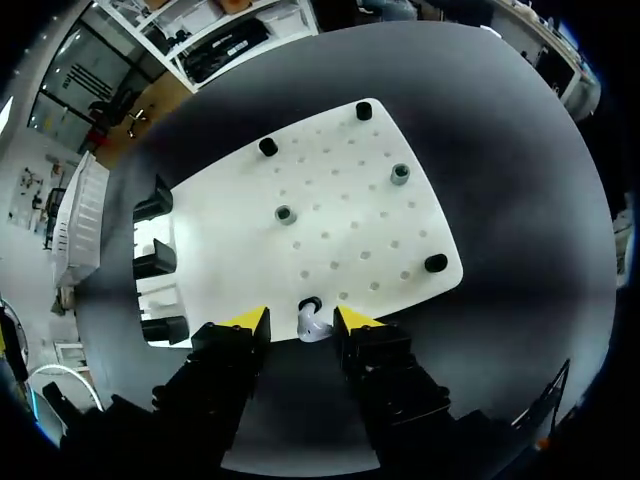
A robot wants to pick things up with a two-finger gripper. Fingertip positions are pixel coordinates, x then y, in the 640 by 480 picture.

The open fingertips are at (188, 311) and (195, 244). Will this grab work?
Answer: No

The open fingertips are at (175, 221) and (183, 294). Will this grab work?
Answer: Yes

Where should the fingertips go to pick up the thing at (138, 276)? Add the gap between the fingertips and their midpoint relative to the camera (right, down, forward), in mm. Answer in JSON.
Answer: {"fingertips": [[148, 239], [180, 296]], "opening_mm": 79, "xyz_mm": [-136, 30, 160]}

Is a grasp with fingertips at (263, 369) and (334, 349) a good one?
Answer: No

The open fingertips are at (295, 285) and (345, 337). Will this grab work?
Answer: Yes

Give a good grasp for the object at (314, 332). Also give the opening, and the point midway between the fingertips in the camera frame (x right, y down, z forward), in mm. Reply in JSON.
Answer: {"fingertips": [[291, 328], [343, 299]], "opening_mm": 37, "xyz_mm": [5, 49, 120]}

